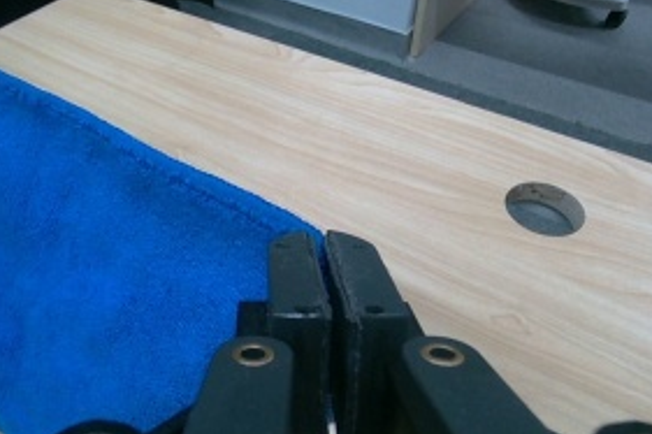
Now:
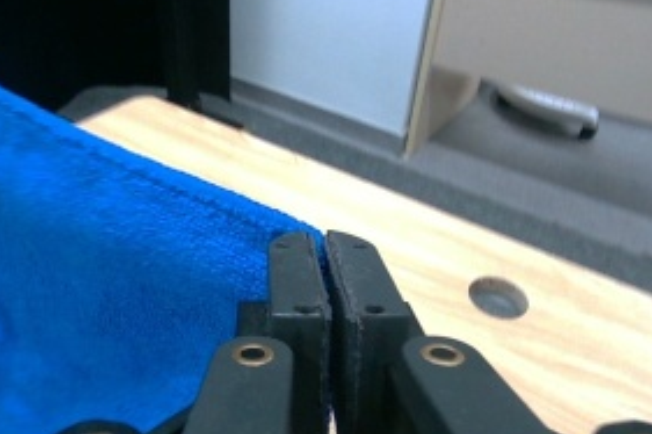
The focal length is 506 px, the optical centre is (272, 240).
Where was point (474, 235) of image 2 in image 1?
[508, 131]
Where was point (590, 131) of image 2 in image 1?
[619, 15]
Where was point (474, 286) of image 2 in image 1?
[512, 196]
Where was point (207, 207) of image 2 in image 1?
moved
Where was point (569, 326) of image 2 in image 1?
[640, 241]
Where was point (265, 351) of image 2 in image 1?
on the gripper
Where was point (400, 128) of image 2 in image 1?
[403, 28]
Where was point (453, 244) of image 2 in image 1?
[482, 144]
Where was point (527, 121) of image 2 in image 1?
[546, 11]
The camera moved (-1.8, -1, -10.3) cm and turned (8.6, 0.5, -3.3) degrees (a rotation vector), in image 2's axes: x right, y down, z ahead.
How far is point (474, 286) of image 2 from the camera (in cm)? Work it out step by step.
In image 1: (512, 196)
Lens distortion: small
Without the rotation = (512, 196) rotated by (-8.6, -0.5, 3.3) degrees = (507, 286)
Disparity in x = 507 - 474 = 33 px
Pixels from centre = 507 - 272 = 235 px
Depth = (focal length * move right - pixels from centre * move ahead) / disparity = (506 * (-1.8) - 235 * (-10.3)) / 33 = (-910.8 - (-2420.5)) / 33 = 1509.7 / 33 = 45.7 cm
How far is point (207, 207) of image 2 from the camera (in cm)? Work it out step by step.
In image 1: it moved, so can't triangulate
Estimated depth ~ 11.8 cm
